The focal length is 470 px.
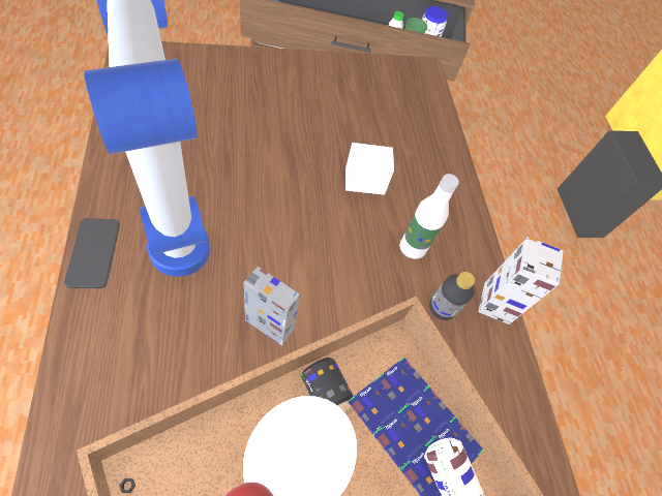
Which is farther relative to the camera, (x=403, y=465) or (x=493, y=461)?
(x=493, y=461)

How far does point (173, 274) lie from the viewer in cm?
90.7

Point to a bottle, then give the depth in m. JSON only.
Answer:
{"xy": [428, 219], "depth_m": 0.897}

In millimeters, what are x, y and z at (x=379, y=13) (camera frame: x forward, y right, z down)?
(1625, 166, -807)

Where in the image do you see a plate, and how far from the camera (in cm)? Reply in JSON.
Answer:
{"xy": [302, 448], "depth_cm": 75.1}

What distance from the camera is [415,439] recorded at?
2.479 ft

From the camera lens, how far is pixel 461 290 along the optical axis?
34.11 inches

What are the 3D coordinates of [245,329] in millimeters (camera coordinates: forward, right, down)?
(884, -160, 152)

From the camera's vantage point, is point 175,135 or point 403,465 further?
point 403,465

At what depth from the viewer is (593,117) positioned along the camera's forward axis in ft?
8.191

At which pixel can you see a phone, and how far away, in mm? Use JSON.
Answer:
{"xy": [92, 253], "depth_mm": 910}

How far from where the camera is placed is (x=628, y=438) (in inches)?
64.11

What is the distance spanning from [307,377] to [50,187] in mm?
1527

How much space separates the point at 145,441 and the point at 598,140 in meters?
2.497

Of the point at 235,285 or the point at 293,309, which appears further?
the point at 235,285

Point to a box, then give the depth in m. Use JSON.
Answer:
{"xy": [270, 305], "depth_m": 0.761}

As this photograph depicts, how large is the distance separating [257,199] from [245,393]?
1.376 ft

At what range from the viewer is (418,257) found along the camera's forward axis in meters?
1.015

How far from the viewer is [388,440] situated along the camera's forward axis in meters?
0.744

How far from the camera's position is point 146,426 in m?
0.708

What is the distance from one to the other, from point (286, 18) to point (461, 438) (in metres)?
1.255
